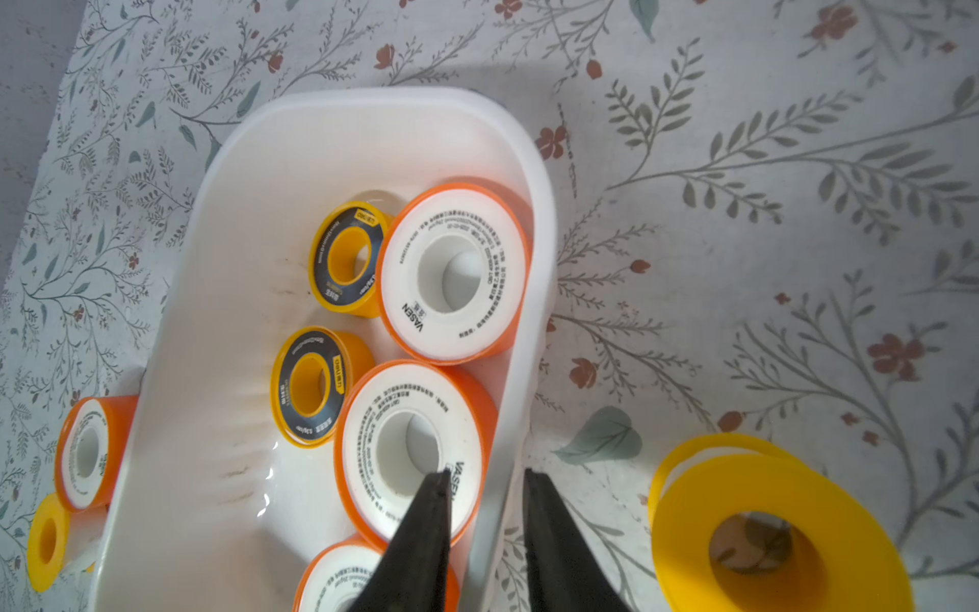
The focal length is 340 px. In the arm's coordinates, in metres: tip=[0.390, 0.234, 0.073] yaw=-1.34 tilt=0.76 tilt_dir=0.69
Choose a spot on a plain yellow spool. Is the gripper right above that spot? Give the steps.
Plain yellow spool: at (841, 572)
Going straight down, the gripper lands at: (486, 494)
Gap right in the picture ≈ 0.087 m
Gap up in the picture ≈ -0.015 m
Picture right, in the arm's axes = (cos(yaw), sin(yaw)) = (cos(-1.34), sin(-1.34)) = (0.229, -0.973)
Picture up, in the arm's axes = (-sin(yaw), cos(yaw)) = (0.973, 0.229)
Move = gap right * picture right + gap up * picture up = 0.087 * (0.229, -0.973) + (-0.015) * (0.973, 0.229) = (0.005, -0.088) m
Goal = tip + move = (0.390, 0.234) + (0.005, -0.088) = (0.395, 0.146) m
Length of the move = sqrt(0.005^2 + (-0.088)^2) = 0.088 m
Lined up (within 0.02 m)? 0.088 >= 0.02, so no
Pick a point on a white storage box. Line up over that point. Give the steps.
White storage box: at (226, 511)
Going straight down, the gripper lands at: (486, 494)
Gap right in the picture ≈ -0.164 m
Gap up in the picture ≈ -0.037 m
Picture right, in the arm's axes = (cos(yaw), sin(yaw)) = (cos(-1.34), sin(-1.34)) = (0.229, -0.973)
Picture up, in the arm's axes = (-sin(yaw), cos(yaw)) = (0.973, 0.229)
Move = gap right * picture right + gap up * picture up = -0.164 * (0.229, -0.973) + (-0.037) * (0.973, 0.229) = (-0.074, 0.151) m
Goal = tip + move = (0.390, 0.234) + (-0.074, 0.151) = (0.316, 0.385) m
Length of the move = sqrt((-0.074)^2 + 0.151^2) = 0.168 m
Lined up before the move (within 0.02 m)? 0.168 >= 0.02, so no
